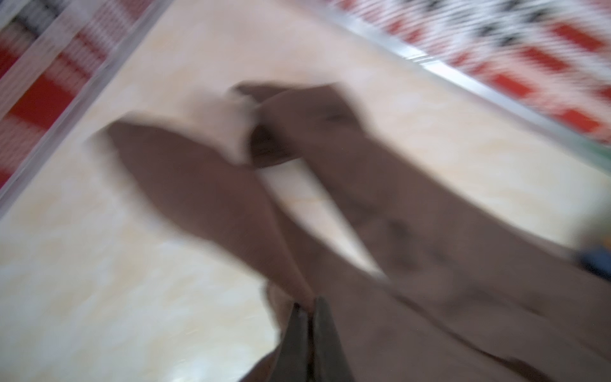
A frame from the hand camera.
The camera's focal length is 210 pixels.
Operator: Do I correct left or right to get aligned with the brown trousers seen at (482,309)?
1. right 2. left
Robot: 1.
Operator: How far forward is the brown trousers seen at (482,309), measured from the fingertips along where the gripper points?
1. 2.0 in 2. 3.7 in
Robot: 2.
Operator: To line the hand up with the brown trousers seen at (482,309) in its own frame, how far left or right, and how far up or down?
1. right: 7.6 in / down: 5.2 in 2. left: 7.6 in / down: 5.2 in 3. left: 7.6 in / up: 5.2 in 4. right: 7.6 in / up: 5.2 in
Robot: 1.
